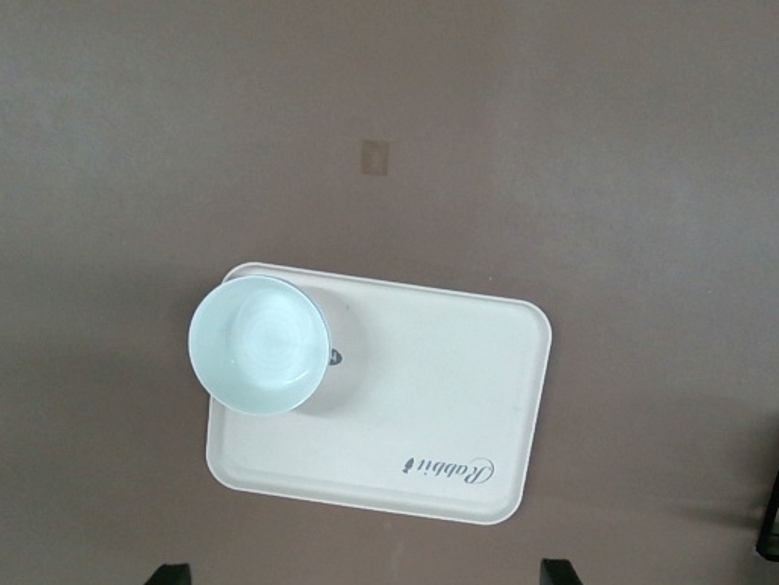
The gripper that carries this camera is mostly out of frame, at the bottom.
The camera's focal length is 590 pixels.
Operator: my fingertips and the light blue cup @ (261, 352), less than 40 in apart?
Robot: Yes.
